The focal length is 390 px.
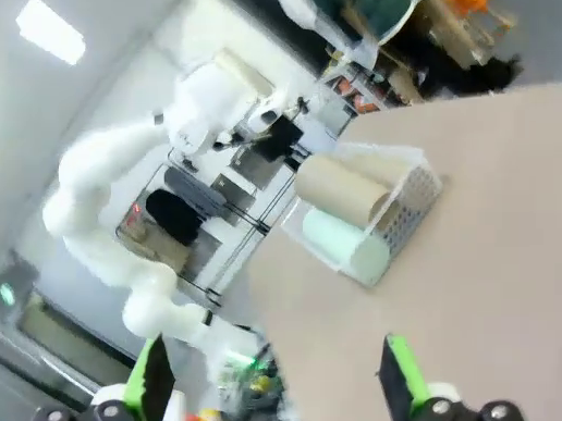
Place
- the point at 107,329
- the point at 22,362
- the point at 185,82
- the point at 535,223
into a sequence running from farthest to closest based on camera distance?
the point at 107,329
the point at 22,362
the point at 185,82
the point at 535,223

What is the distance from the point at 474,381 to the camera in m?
0.314

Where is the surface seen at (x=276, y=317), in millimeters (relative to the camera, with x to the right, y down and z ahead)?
(-9, 218, 789)

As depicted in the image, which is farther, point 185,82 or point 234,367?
point 234,367

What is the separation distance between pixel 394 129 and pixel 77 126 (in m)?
3.606

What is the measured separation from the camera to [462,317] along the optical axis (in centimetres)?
38.1

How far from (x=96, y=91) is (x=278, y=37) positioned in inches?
79.16

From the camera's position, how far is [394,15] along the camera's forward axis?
69.39 inches

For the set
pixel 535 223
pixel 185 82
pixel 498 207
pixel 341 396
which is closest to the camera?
pixel 535 223

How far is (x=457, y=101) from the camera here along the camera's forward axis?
67.3 centimetres

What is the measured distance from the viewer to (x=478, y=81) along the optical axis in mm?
2046

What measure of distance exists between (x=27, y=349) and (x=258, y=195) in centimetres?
285.4

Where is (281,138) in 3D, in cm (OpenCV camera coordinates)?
(0.1, -12.9, 70.3)

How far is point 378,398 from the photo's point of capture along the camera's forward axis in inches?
16.04

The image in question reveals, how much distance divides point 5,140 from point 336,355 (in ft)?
9.486

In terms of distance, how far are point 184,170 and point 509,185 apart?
3723 mm

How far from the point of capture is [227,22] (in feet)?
12.588

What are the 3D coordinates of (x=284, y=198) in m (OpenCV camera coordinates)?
(0.041, -0.125, 4.154)

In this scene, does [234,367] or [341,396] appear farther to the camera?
[234,367]

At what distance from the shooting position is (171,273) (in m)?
1.043

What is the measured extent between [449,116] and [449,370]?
0.478 meters

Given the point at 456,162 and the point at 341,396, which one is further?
the point at 456,162

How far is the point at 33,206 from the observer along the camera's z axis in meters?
3.621
